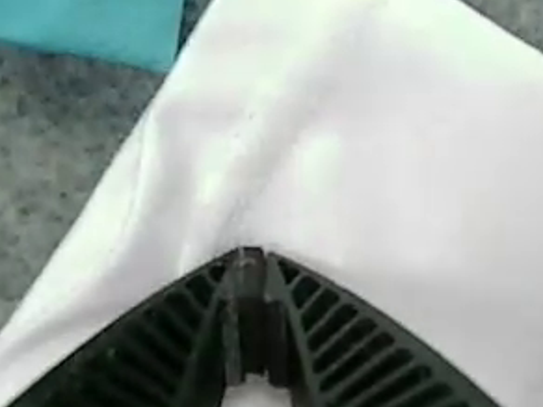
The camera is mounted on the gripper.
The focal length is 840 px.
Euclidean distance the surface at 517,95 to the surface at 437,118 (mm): 12
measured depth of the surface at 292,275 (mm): 118
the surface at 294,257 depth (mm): 122
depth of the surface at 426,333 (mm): 124
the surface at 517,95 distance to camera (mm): 119
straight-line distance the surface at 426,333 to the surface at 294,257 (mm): 22
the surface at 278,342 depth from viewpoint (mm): 115
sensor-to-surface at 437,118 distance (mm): 119
